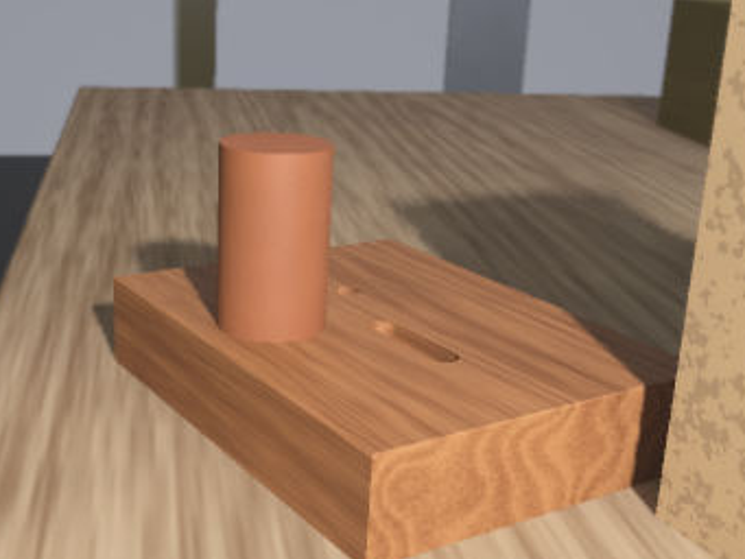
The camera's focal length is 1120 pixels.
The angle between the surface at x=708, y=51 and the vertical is 0°.
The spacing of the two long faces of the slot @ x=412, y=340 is 8 millimeters.
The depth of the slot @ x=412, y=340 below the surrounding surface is 4 millimeters.
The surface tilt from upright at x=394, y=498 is 0°.
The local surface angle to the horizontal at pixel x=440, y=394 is 0°.
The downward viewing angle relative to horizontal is 17°.
